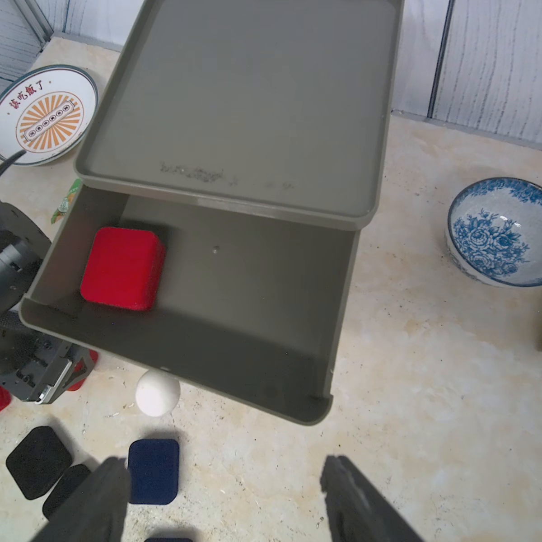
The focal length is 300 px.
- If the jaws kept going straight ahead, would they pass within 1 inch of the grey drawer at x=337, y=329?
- no
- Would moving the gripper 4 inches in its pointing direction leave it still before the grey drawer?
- no
